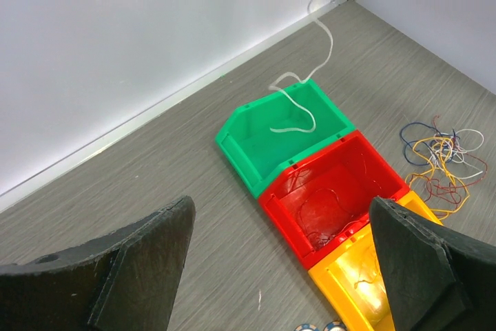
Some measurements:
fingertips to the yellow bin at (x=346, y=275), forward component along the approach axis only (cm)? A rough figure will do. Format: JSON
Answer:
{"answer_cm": 7}
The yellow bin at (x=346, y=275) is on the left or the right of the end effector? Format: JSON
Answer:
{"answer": "right"}
